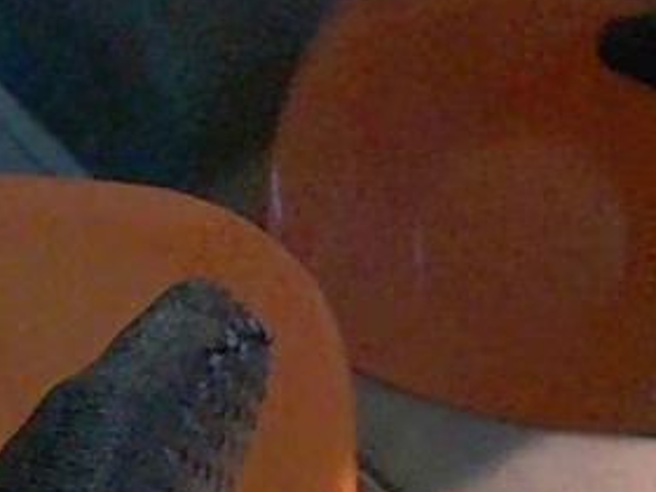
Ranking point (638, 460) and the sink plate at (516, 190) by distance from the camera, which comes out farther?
The sink plate at (516, 190).
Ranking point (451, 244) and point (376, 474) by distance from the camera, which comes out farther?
Point (451, 244).
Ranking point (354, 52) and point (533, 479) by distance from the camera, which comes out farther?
Point (354, 52).
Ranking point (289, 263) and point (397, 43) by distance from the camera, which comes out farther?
Point (397, 43).
